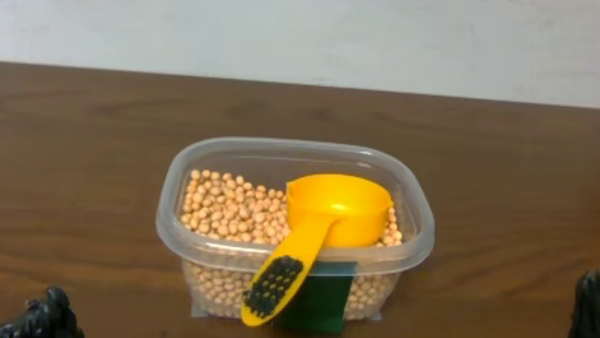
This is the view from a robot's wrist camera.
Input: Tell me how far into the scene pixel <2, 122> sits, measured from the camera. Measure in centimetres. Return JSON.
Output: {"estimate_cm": 47.1}
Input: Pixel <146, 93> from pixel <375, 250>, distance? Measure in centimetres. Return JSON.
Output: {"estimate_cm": 38.3}
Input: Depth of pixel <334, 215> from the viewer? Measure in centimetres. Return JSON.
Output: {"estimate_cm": 27.9}
